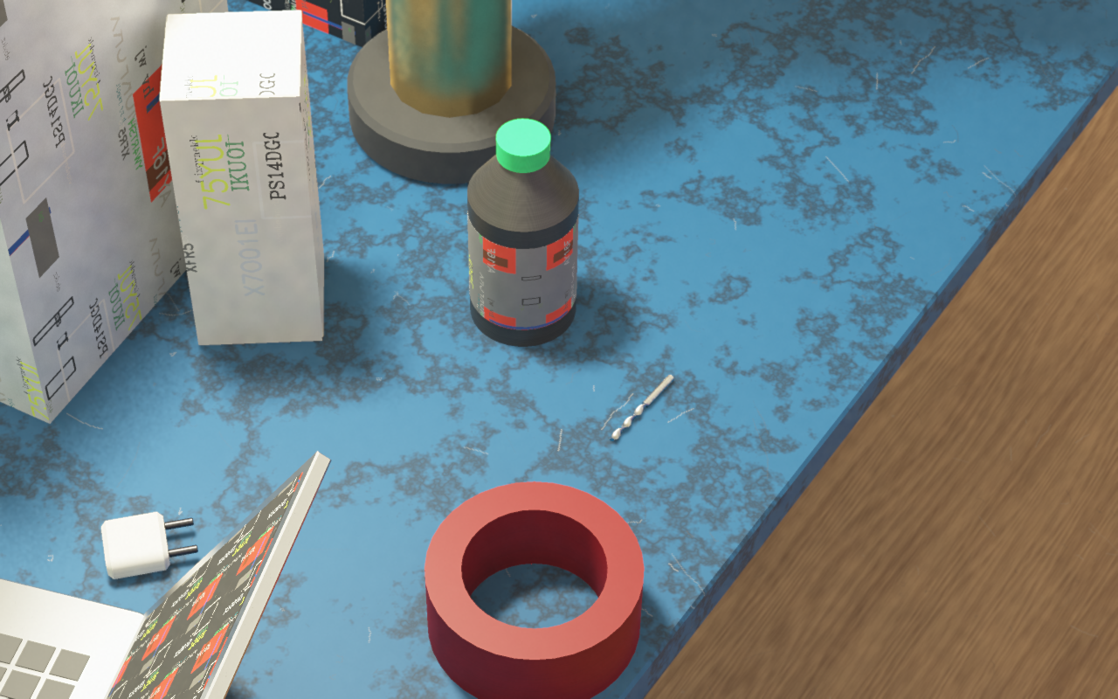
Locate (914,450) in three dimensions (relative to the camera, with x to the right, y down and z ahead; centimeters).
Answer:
(33.7, 9.6, 214.5)

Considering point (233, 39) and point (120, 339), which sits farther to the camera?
point (120, 339)

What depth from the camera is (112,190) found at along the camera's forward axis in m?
1.263

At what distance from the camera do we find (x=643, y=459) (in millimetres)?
1283

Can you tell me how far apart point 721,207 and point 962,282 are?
0.516 feet

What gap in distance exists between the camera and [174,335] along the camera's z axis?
134.1cm

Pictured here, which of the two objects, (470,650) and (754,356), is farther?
(754,356)

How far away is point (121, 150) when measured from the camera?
125.7 cm

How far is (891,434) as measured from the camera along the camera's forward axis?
2.157 meters

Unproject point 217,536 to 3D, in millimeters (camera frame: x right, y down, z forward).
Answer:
(-187, 103, 1243)

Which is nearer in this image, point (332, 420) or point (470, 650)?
point (470, 650)

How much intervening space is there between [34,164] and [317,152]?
0.963 ft

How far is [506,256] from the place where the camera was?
128.4 centimetres

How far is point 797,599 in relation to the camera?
2.028 meters

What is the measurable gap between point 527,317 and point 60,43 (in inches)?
12.49

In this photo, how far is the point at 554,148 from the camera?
145.3 cm

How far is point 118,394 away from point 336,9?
335 mm
